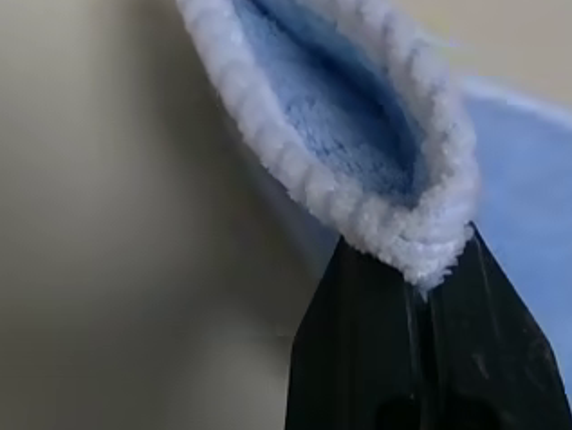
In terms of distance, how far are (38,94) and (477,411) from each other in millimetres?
132

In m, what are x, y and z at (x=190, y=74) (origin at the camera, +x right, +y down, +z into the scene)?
(-0.025, -0.037, 0.187)

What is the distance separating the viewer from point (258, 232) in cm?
18.6

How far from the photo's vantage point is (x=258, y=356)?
18.3 centimetres

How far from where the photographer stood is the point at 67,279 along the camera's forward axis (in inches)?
6.53

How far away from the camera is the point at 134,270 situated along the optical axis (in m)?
0.173

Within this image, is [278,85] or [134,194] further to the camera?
[134,194]

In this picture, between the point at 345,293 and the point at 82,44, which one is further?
the point at 82,44

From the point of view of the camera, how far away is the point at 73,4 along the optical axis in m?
0.179

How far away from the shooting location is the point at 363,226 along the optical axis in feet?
0.326

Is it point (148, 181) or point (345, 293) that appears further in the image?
point (148, 181)

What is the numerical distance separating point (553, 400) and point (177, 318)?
0.110 metres

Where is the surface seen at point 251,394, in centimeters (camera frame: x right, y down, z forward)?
(-0.8, 4.4, 18.2)

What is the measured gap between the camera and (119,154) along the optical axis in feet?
0.578

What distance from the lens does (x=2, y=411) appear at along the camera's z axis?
0.156 m

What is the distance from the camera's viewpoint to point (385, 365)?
0.082 meters

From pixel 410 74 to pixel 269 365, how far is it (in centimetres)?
9.6

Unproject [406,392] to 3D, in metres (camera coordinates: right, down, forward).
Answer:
(0.013, 0.019, 0.079)

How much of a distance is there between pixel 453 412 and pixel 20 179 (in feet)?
0.393

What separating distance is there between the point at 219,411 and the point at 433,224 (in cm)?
9.9
